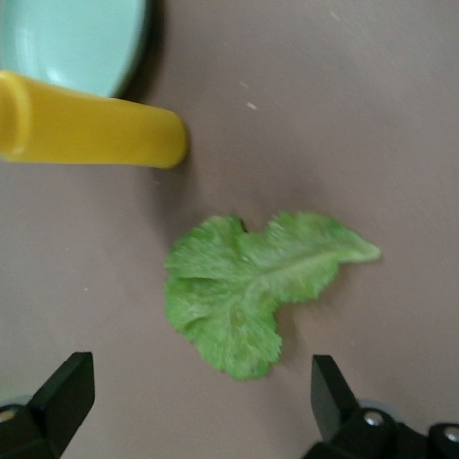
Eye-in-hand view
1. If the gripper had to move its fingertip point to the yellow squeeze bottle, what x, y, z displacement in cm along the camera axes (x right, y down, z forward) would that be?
(-9.4, -11.2, 2.4)
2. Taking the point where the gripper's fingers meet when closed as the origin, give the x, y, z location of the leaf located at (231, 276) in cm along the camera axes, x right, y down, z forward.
(1.1, -2.2, 11.4)
